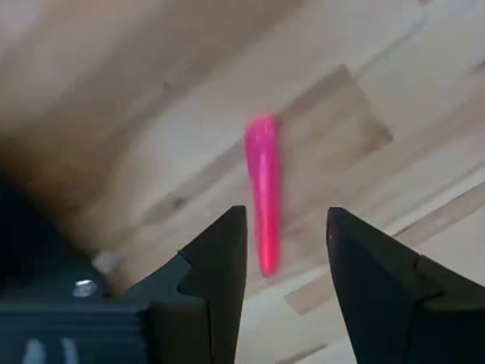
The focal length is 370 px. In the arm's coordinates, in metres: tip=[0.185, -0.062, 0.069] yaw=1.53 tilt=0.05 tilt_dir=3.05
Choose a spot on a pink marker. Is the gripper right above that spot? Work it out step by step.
Pink marker: at (262, 188)
Where the gripper would land: (280, 157)
Offset right in the image ~ -0.008 m
Offset up in the image ~ -0.015 m
Image right, in the arm's axes = (cos(yaw), sin(yaw)) = (cos(1.53), sin(1.53)) = (0.041, 0.999)
Image up, in the arm's axes = (-sin(yaw), cos(yaw)) = (-0.999, 0.041)
Move = offset right * image right + offset up * image up = -0.008 * (0.041, 0.999) + (-0.015) * (-0.999, 0.041) = (0.015, -0.009) m
Target = tip + move = (0.185, -0.062) + (0.015, -0.009) = (0.200, -0.071) m
Length of the move = sqrt(0.015**2 + (-0.009)**2) = 0.017 m
Lined up (within 0.02 m)? 0.017 < 0.02, so yes
